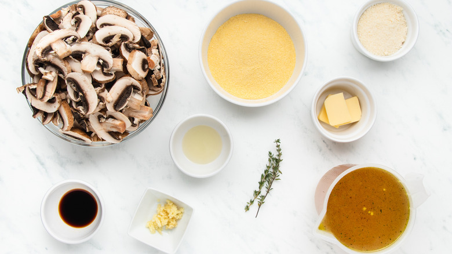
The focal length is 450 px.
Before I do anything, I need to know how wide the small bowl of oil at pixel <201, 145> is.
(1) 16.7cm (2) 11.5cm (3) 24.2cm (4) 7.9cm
4
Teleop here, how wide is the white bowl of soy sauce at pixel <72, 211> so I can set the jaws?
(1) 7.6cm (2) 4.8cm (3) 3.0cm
1
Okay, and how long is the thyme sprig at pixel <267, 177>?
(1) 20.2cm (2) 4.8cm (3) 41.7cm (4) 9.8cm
4
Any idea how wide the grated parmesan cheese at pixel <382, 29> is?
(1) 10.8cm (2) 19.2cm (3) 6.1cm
3
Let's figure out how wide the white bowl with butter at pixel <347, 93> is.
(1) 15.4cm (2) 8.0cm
2
